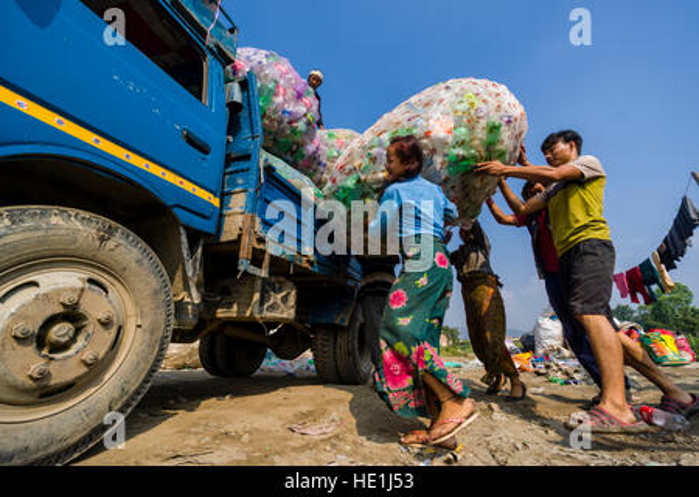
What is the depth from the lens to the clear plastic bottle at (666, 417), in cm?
171.7
